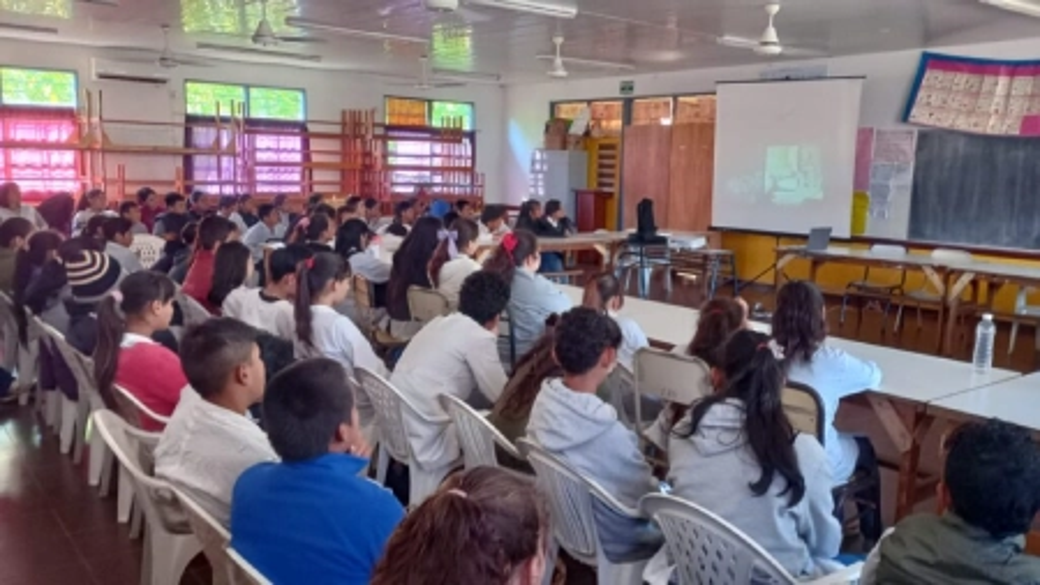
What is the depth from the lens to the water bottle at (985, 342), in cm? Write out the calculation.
Edges: (987, 312), (981, 372)
Actual span across the line of sight: about 25.0 cm
Apparent span = sqrt((987 - 981)^2 + (372 - 312)^2) = 60 px
Focal length: about 830 px
Distance = focal length * actual span / apparent span = 830 * 25.0 / 60 = 345.8 cm
